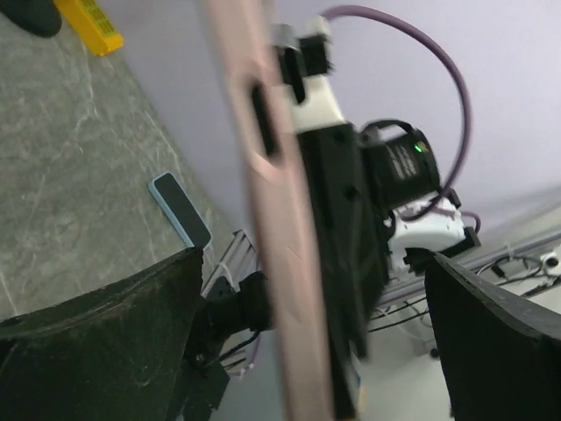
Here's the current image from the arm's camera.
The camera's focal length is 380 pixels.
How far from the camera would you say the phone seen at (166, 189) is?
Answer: About 65.2 centimeters.
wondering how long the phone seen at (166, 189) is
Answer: About 14.9 centimeters.
